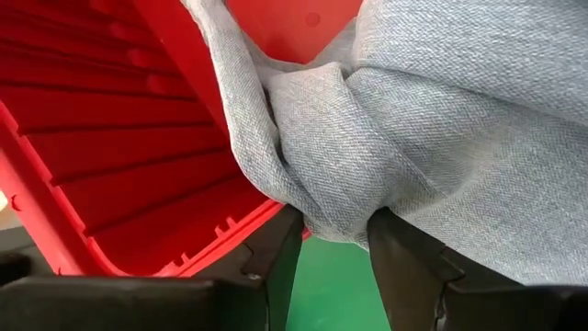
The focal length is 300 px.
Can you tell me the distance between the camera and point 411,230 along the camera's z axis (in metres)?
0.08

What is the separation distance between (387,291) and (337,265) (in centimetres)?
23.2

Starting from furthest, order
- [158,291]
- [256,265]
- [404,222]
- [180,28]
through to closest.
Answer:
[180,28] > [404,222] > [256,265] > [158,291]

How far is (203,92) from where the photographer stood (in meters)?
0.28

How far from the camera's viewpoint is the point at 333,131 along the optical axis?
0.313 feet

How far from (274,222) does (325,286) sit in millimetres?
253

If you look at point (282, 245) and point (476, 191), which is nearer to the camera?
point (282, 245)

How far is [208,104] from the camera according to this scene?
11.06 inches

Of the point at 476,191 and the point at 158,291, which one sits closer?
the point at 158,291

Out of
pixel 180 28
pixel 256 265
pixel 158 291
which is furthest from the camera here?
pixel 180 28

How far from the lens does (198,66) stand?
0.923ft

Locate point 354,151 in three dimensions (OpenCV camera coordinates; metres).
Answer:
(0.018, -0.005, 0.092)

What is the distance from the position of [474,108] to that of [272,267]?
75 millimetres

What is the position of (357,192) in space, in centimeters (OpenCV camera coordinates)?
(1.9, 0.7, 9.3)

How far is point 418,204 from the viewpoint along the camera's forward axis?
0.11 m

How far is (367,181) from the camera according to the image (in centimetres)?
9.2

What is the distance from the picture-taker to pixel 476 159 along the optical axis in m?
0.10

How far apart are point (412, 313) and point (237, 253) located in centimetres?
4.4

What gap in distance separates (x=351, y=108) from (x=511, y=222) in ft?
0.25

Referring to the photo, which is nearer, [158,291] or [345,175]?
[158,291]

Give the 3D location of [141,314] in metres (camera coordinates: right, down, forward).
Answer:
(-0.019, 0.018, 0.036)

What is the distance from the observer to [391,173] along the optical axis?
0.09 m
